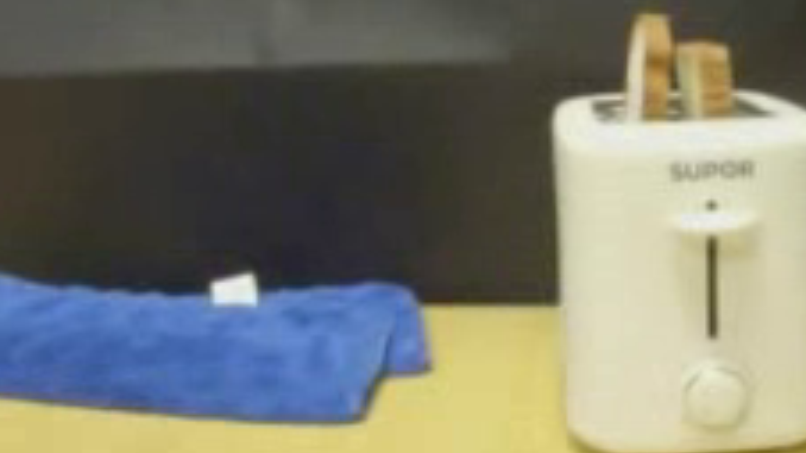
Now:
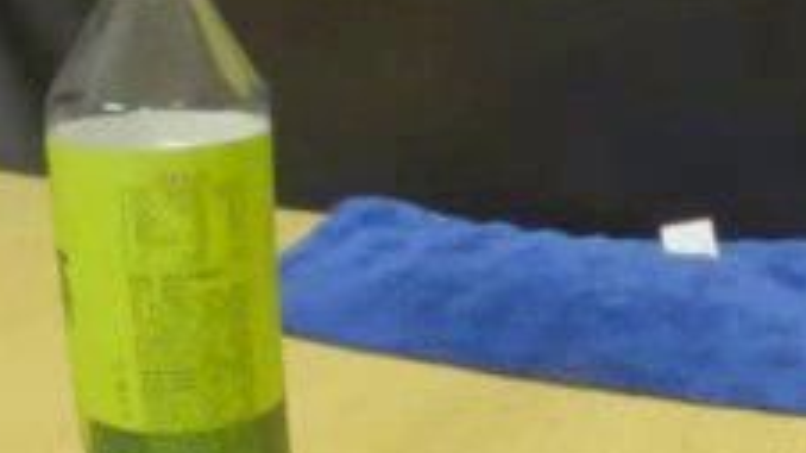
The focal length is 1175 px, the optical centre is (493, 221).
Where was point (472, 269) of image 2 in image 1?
[40, 324]
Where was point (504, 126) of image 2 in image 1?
[83, 207]
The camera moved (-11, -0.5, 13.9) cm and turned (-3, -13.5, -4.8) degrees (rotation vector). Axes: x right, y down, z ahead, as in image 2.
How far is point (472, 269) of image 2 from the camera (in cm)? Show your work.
Match in image 1: (40, 324)
Lens distortion: too large to triangulate
Depth by eye ≈ 59.4 cm
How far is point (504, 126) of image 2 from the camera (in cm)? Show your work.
Match in image 1: (83, 207)
Lens distortion: too large to triangulate
Depth by eye ≈ 78.6 cm
